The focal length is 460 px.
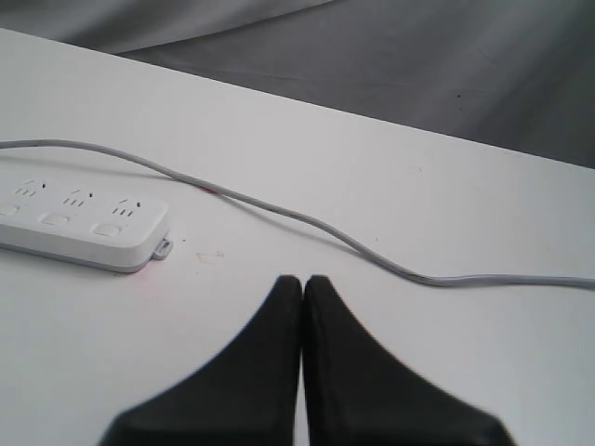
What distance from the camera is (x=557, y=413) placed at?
1.005 feet

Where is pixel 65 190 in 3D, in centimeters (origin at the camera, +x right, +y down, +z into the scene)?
(-19.2, -1.2, 38.3)

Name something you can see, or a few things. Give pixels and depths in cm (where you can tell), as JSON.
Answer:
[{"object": "power strip", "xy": [85, 233], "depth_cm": 33.9}, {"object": "cord", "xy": [353, 243]}, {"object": "table", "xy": [483, 353], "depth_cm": 34.0}]

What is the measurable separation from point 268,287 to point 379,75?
3.098 ft

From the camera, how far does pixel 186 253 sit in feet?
1.257

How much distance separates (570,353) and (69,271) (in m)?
0.383

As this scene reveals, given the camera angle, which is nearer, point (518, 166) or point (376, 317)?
point (376, 317)

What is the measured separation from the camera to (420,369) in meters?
0.320

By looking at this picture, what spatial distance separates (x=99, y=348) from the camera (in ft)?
0.966

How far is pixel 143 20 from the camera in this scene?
4.057 ft

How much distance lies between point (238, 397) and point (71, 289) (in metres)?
0.308

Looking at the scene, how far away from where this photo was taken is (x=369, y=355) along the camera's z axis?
7.9 cm

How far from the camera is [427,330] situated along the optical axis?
35.1 centimetres

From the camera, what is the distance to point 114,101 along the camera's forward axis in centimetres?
62.3

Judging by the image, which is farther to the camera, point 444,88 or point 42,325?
point 444,88

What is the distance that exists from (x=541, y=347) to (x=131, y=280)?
317 mm

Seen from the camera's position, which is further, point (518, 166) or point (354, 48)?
point (354, 48)

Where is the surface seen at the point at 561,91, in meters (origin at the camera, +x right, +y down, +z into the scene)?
(0.628, -0.268, 1.100)
